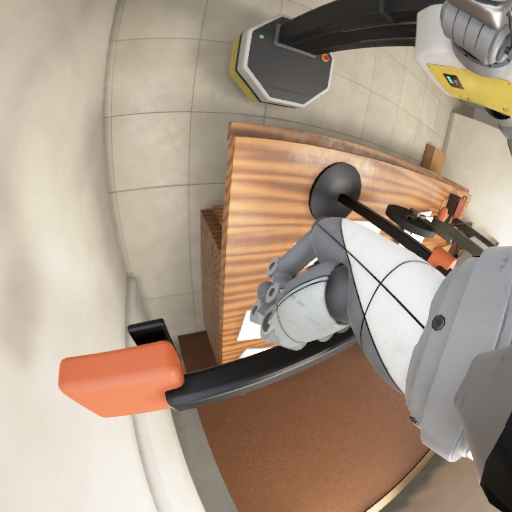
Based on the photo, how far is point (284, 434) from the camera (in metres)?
1.363

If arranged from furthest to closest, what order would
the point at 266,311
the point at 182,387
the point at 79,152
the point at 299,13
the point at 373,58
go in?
1. the point at 373,58
2. the point at 299,13
3. the point at 79,152
4. the point at 182,387
5. the point at 266,311

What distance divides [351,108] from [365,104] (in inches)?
6.79

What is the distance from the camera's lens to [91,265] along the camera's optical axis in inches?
28.89

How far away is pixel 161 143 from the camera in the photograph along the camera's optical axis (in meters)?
1.070

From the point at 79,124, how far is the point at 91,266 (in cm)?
56.5

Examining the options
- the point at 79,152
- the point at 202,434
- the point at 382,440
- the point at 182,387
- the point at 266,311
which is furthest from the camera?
the point at 202,434

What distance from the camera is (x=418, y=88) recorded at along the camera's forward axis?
1.397 meters

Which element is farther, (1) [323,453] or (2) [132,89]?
(1) [323,453]

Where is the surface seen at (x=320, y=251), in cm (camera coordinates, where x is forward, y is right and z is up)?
(11.1, 3.3, 0.2)

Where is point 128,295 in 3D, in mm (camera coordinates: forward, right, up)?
(1324, -859, -266)

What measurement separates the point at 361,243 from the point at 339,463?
2039 millimetres

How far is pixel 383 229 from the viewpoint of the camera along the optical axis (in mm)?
609

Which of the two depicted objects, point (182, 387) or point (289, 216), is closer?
point (182, 387)

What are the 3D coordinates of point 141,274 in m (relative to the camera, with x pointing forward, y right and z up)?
(1.496, -0.843, -0.136)

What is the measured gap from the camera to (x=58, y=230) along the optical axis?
18.15 inches

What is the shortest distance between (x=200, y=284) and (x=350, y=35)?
1850 millimetres

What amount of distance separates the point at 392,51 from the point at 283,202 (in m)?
1.976

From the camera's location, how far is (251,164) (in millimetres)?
613

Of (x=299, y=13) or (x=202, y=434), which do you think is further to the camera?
(x=202, y=434)

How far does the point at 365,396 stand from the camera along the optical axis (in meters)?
1.652

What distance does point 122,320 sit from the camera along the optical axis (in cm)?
109.7

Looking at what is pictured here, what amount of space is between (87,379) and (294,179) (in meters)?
0.725
